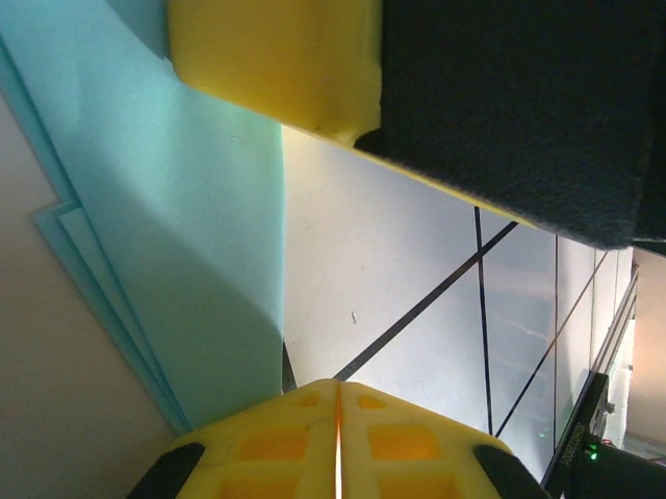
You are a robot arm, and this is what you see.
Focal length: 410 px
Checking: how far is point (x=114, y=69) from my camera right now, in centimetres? 6.0
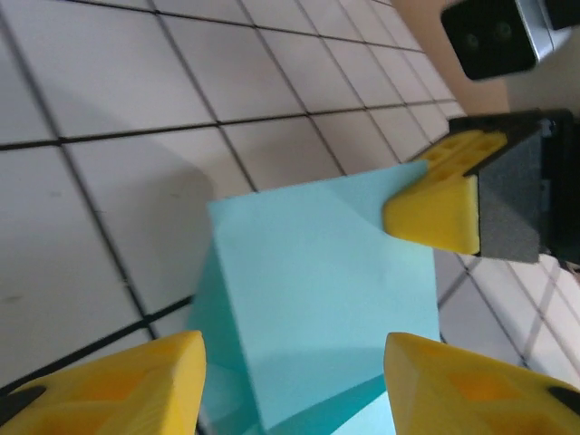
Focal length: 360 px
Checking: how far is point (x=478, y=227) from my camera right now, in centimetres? 14.3
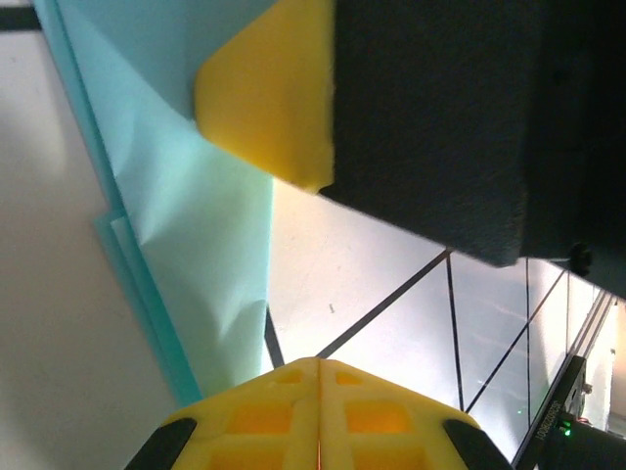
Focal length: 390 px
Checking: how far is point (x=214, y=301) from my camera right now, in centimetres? 9.6
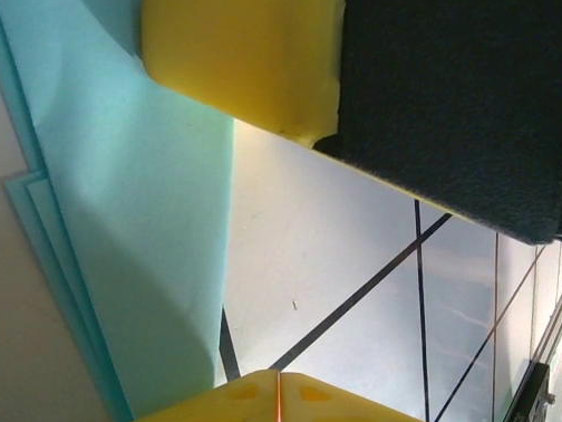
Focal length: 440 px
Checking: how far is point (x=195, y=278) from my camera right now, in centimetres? 9.0
